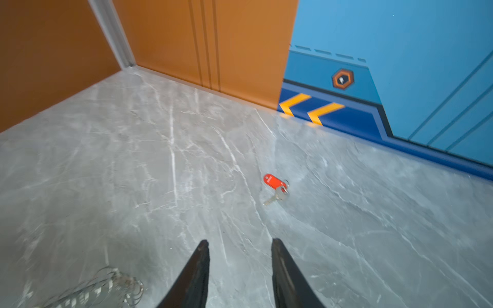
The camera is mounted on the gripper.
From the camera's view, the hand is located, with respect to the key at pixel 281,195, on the left.
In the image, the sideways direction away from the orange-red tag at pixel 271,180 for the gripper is left.
